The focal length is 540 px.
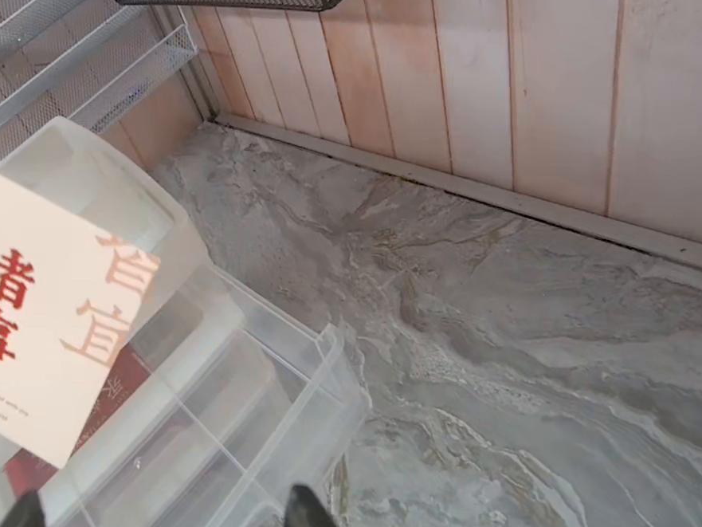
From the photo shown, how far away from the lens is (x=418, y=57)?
596 millimetres

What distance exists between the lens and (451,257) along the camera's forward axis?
0.56 m

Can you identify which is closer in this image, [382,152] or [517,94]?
[517,94]

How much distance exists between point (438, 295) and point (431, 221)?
0.09 metres

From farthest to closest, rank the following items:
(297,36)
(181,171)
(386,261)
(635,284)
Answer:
1. (181,171)
2. (297,36)
3. (386,261)
4. (635,284)

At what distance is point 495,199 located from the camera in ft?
1.92

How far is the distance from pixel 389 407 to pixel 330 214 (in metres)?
0.23

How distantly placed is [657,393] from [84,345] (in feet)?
1.33

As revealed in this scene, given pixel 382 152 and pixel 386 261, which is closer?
pixel 386 261

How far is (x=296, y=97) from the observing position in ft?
2.45

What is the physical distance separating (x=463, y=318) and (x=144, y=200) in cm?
29.9

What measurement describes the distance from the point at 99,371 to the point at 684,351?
1.383 ft

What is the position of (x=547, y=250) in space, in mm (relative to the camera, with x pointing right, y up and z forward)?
(153, 13, 535)

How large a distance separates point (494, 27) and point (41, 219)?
1.579 feet

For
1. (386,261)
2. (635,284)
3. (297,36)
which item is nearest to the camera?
(635,284)

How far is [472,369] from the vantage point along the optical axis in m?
0.48

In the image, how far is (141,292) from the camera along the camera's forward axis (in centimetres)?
13.8

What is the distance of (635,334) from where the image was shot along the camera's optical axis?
0.47 meters

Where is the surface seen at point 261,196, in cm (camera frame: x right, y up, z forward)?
(-11.5, 8.0, 68.4)

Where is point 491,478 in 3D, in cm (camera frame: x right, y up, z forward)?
(8.5, -13.4, 42.7)

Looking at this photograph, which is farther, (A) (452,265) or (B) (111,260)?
(A) (452,265)

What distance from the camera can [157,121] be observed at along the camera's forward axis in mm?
775

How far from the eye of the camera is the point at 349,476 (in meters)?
0.44
